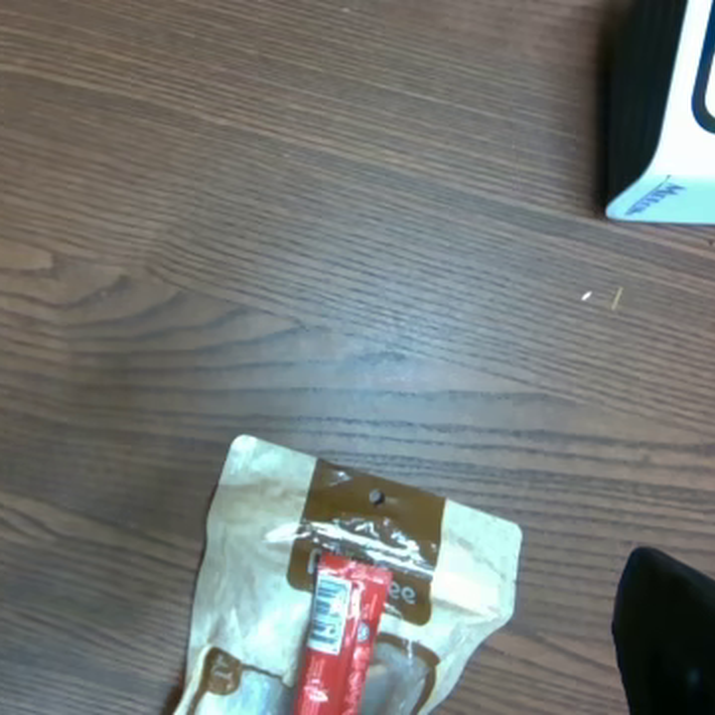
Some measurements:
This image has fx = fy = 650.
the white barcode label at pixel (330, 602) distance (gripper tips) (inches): 9
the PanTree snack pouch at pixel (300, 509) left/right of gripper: right
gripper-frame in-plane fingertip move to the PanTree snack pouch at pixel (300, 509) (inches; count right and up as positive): (1, -5)
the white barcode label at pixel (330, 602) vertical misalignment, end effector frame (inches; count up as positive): -6
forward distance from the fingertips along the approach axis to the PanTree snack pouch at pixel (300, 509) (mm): 187
